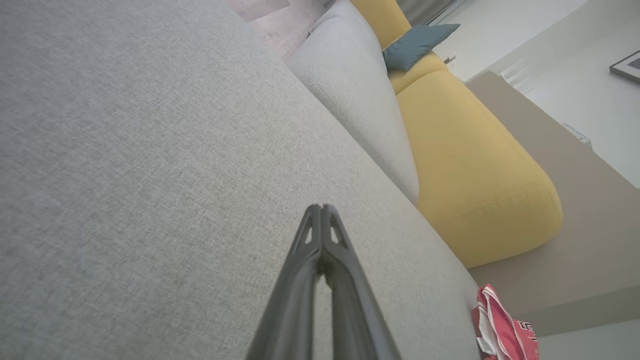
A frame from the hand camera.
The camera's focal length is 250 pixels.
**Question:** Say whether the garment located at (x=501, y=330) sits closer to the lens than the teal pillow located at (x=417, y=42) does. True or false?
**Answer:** True

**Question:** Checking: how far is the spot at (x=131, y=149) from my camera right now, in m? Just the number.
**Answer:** 0.150

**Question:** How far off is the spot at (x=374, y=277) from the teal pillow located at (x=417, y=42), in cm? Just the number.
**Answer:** 188.8

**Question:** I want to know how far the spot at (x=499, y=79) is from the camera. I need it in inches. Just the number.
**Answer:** 57.4

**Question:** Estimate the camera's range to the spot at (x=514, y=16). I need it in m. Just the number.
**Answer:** 1.766

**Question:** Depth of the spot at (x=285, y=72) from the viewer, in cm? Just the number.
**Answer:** 37.8

